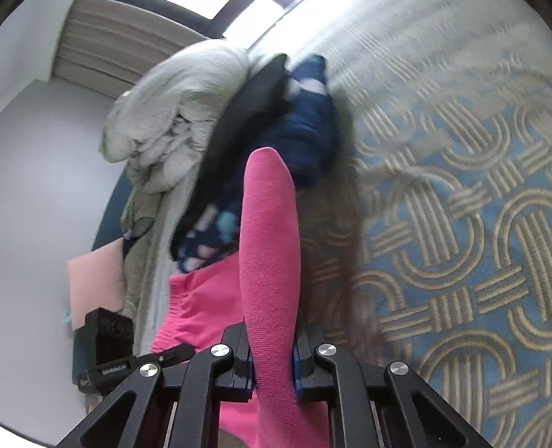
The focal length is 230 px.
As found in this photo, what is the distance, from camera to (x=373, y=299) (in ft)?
0.464

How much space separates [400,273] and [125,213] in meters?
1.287

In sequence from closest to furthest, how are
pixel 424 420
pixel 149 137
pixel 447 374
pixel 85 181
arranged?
1. pixel 424 420
2. pixel 447 374
3. pixel 149 137
4. pixel 85 181

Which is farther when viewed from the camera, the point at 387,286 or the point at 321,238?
the point at 321,238

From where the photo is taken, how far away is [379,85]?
21.3cm

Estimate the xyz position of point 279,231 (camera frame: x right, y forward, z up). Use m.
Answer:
(0.002, 0.101, -0.003)

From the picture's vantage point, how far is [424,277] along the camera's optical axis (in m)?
0.119

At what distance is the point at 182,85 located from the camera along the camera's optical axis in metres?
0.560

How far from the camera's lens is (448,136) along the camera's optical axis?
13.5cm

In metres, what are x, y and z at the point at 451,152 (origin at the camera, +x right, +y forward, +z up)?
(0.127, 0.130, 0.055)

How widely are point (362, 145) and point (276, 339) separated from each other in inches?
7.56

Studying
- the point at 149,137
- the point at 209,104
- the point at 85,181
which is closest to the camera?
the point at 209,104

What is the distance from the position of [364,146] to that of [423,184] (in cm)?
7.9

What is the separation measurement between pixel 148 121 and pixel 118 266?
29.22 inches

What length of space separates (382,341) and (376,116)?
7.94 inches

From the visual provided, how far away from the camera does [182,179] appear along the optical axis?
0.826m

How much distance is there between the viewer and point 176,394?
0.058m

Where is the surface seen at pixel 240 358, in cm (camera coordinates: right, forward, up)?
(-1.3, 7.2, -4.7)

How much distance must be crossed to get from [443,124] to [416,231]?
96 mm

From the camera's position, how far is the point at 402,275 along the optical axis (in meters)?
0.132

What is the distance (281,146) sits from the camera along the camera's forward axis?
7.24 inches

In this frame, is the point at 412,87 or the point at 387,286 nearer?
the point at 387,286

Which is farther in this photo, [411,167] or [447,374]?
[411,167]
